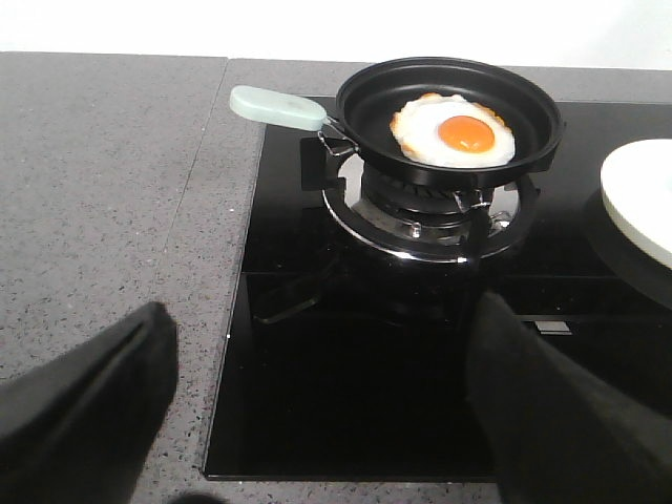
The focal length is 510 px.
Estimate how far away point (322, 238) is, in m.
0.400
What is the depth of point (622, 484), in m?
0.067
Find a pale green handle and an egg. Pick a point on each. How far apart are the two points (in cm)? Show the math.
Pale green handle: pixel (255, 104), depth ≈ 32.5 cm
Egg: pixel (454, 131), depth ≈ 37.9 cm
Difference across the image ≈ 13.7 cm
Depth difference = 37.9 - 32.5 = 5.4 cm
Total distance = sqrt(difference across the image^2 + depth difference^2) = sqrt(13.7^2 + 5.4^2) = 14.7 cm
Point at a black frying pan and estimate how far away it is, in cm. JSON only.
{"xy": [379, 89], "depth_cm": 43.7}
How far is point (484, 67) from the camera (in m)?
0.440
